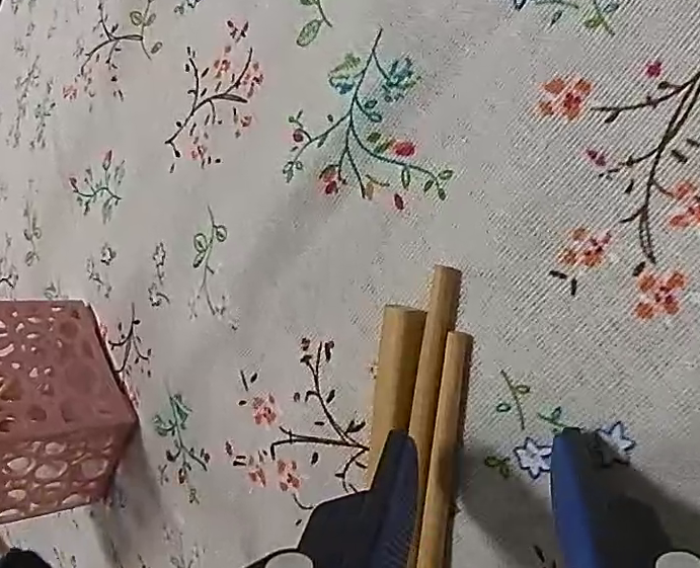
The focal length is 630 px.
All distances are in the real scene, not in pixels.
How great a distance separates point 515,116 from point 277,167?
0.246 ft

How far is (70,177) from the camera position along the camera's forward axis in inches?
10.94

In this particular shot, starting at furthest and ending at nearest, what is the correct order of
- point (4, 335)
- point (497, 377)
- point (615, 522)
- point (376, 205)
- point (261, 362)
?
point (4, 335), point (261, 362), point (376, 205), point (497, 377), point (615, 522)

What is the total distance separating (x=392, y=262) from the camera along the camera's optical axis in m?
0.15

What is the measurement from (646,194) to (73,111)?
0.861 feet

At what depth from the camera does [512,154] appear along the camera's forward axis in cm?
12.8

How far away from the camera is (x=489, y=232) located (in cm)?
13.1

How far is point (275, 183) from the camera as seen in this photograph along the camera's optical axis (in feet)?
0.58

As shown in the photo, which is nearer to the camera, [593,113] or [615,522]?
[615,522]

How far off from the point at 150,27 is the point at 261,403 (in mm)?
159

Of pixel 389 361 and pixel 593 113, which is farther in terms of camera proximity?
pixel 389 361

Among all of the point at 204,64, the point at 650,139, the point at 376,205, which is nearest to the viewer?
the point at 650,139

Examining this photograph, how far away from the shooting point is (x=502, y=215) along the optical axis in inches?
5.09

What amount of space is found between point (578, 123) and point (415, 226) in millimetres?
45

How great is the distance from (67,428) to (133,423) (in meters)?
0.03

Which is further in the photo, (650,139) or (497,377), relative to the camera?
(497,377)

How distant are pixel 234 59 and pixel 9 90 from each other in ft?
0.83

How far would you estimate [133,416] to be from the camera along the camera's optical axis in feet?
0.79

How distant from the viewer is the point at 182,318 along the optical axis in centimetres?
21.0

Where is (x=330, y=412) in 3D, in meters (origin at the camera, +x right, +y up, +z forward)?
(-0.006, -0.034, 0.162)

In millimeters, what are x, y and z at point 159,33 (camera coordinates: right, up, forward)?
(-80, 98, 229)

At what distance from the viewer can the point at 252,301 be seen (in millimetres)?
183

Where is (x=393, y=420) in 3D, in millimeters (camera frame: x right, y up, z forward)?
(10, -32, 143)
